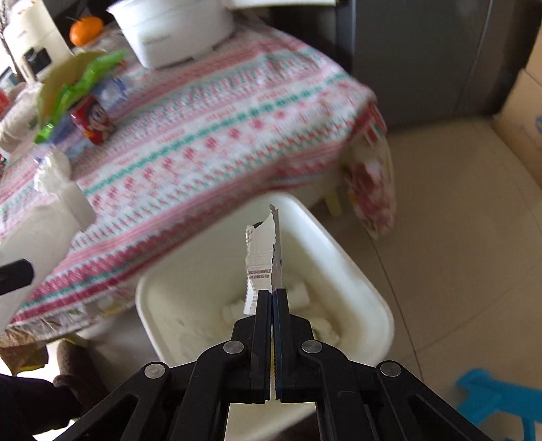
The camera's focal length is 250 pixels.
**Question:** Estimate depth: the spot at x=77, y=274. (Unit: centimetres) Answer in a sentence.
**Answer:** I'd estimate 23.7 centimeters.

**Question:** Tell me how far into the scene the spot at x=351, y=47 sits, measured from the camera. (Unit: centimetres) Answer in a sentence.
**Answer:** Its depth is about 37.7 centimeters.

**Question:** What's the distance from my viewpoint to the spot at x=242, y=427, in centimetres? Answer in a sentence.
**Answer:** I'd say 20.7 centimeters.

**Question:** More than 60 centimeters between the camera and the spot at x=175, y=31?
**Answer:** Nope

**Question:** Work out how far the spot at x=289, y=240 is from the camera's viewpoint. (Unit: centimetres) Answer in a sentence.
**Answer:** Its depth is about 36.9 centimeters.

